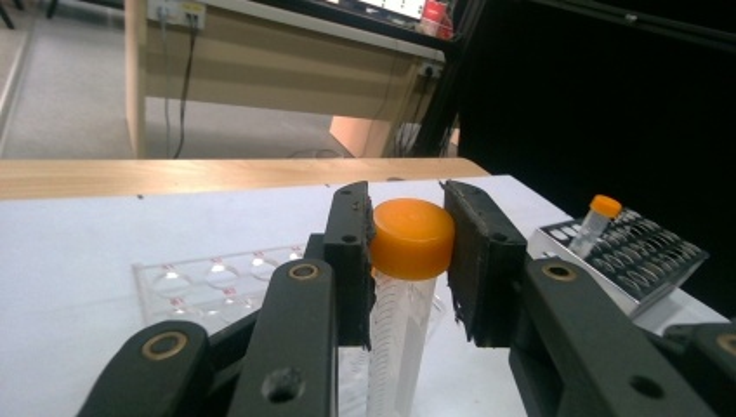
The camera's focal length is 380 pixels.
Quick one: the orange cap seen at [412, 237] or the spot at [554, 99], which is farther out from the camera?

The spot at [554, 99].

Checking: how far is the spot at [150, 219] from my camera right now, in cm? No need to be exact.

~32 centimetres.

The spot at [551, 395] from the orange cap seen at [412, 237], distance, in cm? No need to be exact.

~4 centimetres.

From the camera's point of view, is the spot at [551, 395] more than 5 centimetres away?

Yes.

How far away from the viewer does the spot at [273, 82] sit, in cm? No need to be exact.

~154 centimetres.

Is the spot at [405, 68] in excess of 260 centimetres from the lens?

No.

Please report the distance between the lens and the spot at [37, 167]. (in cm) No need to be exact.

~36 centimetres.

